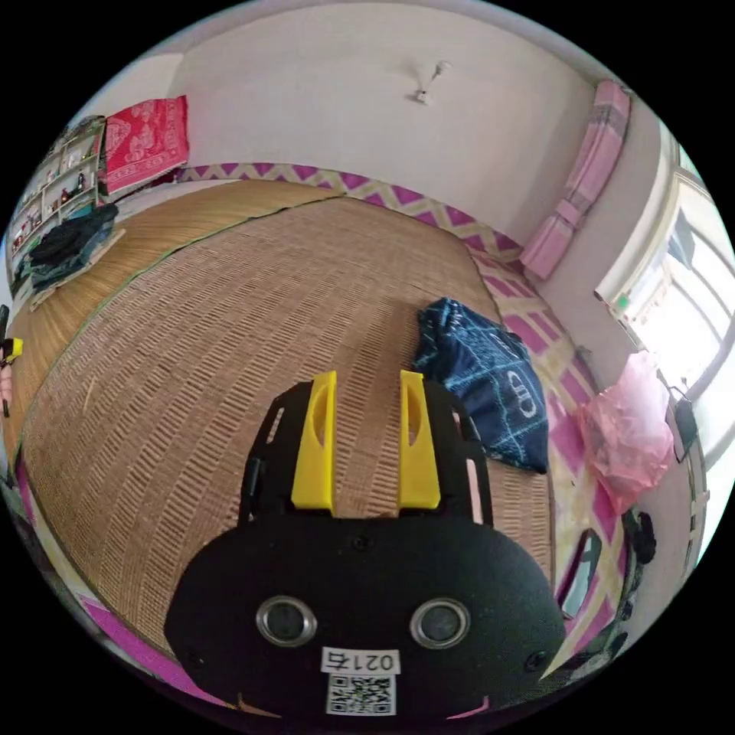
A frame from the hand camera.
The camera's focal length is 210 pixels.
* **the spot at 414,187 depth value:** 1.49 meters
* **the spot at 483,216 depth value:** 1.54 meters
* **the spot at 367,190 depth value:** 1.56 meters
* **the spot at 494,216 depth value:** 1.51 meters
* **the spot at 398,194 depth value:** 1.55 meters
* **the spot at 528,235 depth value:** 1.54 meters
